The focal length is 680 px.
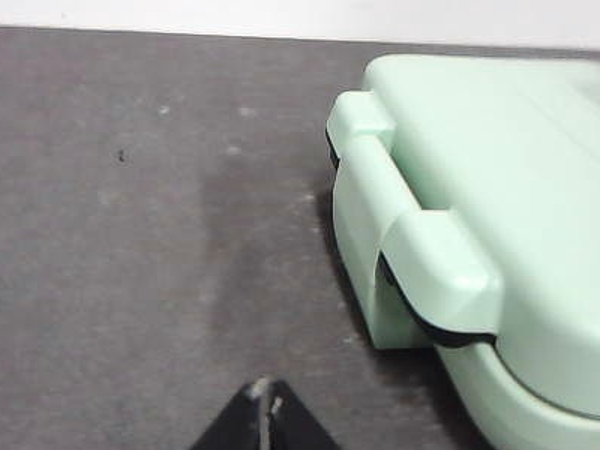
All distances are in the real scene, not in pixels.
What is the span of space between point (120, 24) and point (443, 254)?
0.535 metres

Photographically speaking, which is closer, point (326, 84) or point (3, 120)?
point (3, 120)

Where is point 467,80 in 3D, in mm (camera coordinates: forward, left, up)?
(369, -88, 77)

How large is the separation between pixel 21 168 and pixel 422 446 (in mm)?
295

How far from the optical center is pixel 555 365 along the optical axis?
209mm

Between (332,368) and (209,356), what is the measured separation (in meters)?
0.054

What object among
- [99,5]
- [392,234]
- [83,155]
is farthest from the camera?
[99,5]

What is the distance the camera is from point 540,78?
381 millimetres

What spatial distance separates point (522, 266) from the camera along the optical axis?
226 mm

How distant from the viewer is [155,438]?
0.835 ft

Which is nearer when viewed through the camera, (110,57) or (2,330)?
(2,330)

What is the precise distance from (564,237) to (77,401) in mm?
192

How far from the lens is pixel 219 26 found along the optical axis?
69.6 cm

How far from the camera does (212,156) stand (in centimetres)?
46.0

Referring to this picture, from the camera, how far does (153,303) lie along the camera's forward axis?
32.1 centimetres

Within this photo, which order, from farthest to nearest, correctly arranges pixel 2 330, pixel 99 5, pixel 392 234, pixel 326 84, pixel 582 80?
pixel 99 5 > pixel 326 84 > pixel 582 80 > pixel 2 330 > pixel 392 234

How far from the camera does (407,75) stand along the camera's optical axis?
0.370 m

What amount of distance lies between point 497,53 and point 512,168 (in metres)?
0.482

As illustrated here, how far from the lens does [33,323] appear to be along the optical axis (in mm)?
300

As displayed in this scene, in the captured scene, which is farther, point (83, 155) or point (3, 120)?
point (3, 120)

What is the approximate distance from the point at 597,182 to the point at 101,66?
438mm

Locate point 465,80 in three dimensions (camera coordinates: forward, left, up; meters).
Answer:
(0.369, -0.088, 0.077)

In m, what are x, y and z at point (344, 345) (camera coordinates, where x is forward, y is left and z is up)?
(0.310, -0.020, -0.055)
